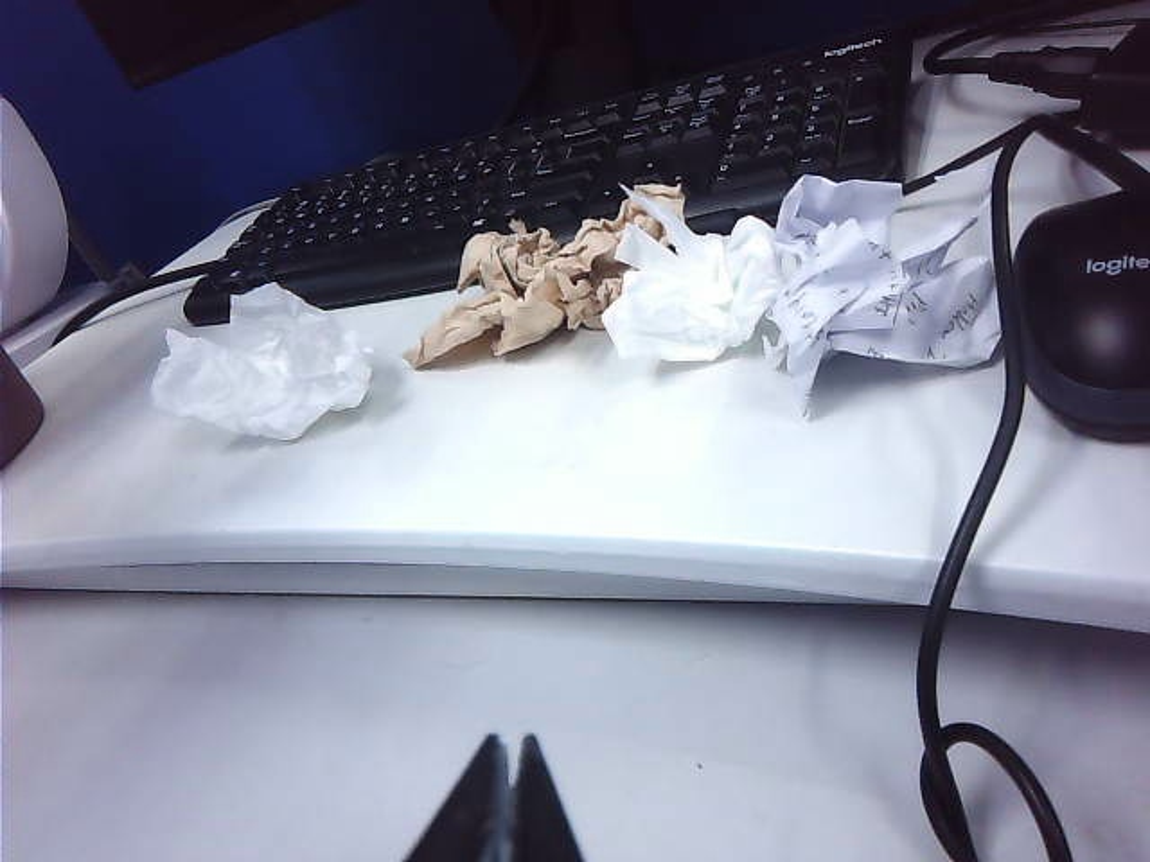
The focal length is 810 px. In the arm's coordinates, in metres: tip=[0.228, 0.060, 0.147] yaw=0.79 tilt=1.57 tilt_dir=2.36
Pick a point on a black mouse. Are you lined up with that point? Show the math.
Black mouse: at (1088, 306)
Where the gripper would land if lowered straight down: below the picture
Offset right in the picture ≈ 0.124 m
Offset up in the picture ≈ 0.128 m
Picture right, in the arm's axes = (cos(yaw), sin(yaw)) = (cos(0.79), sin(0.79)) = (0.704, 0.710)
Picture up, in the arm's axes = (-sin(yaw), cos(yaw)) = (-0.710, 0.704)
Move = offset right · picture right + offset up · picture up = 0.124 · (0.704, 0.710) + 0.128 · (-0.710, 0.704) = (-0.004, 0.178) m
New position = tip + move = (0.228, 0.060) + (-0.004, 0.178) = (0.224, 0.238) m
Length of the move = √((-0.004)² + 0.178²) = 0.178 m
Lined up (within 0.02 m)? 0.178 ≥ 0.02, so no
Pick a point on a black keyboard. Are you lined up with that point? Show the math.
Black keyboard: at (595, 171)
Where the gripper would land if lowered straight down: below the picture
Offset right in the picture ≈ -0.002 m
Offset up in the picture ≈ 0.373 m
Picture right, in the arm's axes = (cos(yaw), sin(yaw)) = (cos(0.79), sin(0.79)) = (0.704, 0.710)
Picture up, in the arm's axes = (-sin(yaw), cos(yaw)) = (-0.710, 0.704)
Move = offset right · picture right + offset up · picture up = -0.002 · (0.704, 0.710) + 0.373 · (-0.710, 0.704) = (-0.266, 0.261) m
New position = tip + move = (0.228, 0.060) + (-0.266, 0.261) = (-0.038, 0.321) m
Length of the move = √((-0.266)² + 0.261²) = 0.373 m
Lined up (within 0.02 m)? 0.373 ≥ 0.02, so no
